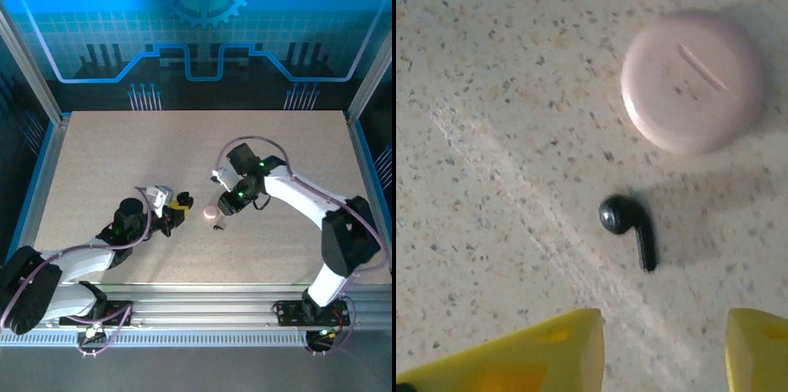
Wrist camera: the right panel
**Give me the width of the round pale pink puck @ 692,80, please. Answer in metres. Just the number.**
0.05

